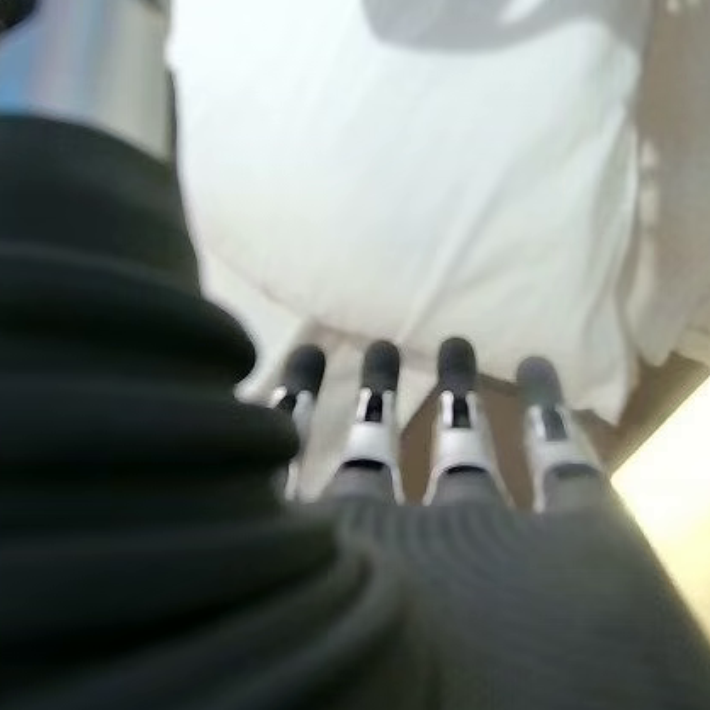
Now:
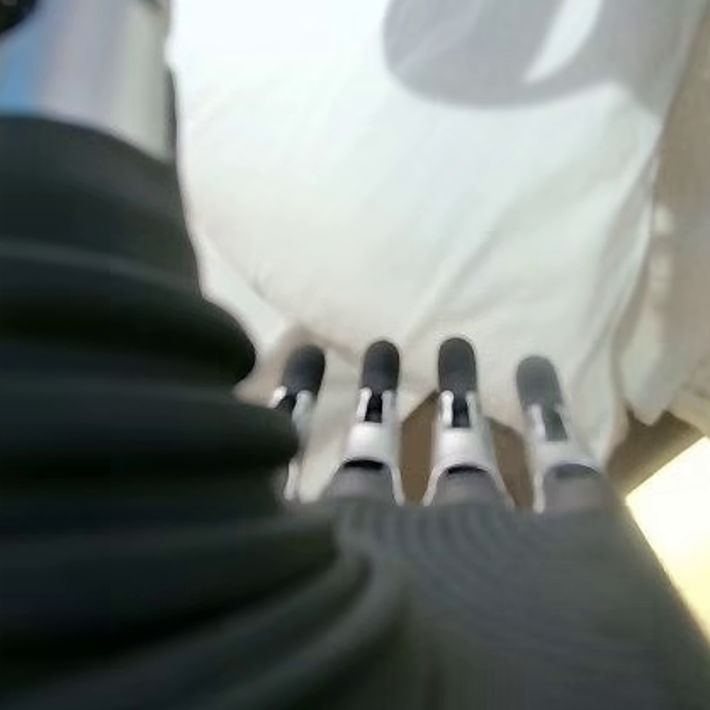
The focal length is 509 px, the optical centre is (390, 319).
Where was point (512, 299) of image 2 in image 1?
[514, 265]
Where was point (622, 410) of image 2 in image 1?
[632, 354]
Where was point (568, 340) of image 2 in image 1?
[573, 296]
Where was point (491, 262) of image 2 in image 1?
[490, 232]
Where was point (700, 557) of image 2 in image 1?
out of view
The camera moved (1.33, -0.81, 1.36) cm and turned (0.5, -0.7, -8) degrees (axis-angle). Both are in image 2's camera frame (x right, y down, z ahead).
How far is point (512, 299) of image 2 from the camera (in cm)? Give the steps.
In image 1: (514, 265)
Lens distortion: small
Corrected for the turn = (514, 265) rotated by (-0.5, 0.7, 8) degrees = (527, 288)
Shift in x = 527 − 512 = 15 px
Pixels from centre = 527 − 390 = 137 px
Depth = (focal length × move right − pixels from centre × move ahead) ÷ shift = (509 × 1.33 − 137 × 1.36) ÷ 15 = (676.97 − 186.32) ÷ 15 = 490.65 ÷ 15 = 32.7 cm
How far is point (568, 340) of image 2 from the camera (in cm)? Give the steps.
In image 1: (573, 296)
Lens distortion: small
Corrected for the turn = (573, 296) rotated by (-0.5, 0.7, 8) degrees = (581, 327)
Shift in x = 581 − 568 = 13 px
Pixels from centre = 581 − 390 = 191 px
Depth = (focal length × move right − pixels from centre × move ahead) ÷ shift = (509 × 1.33 − 191 × 1.36) ÷ 13 = (676.97 − 259.76) ÷ 13 = 417.21 ÷ 13 = 32.1 cm
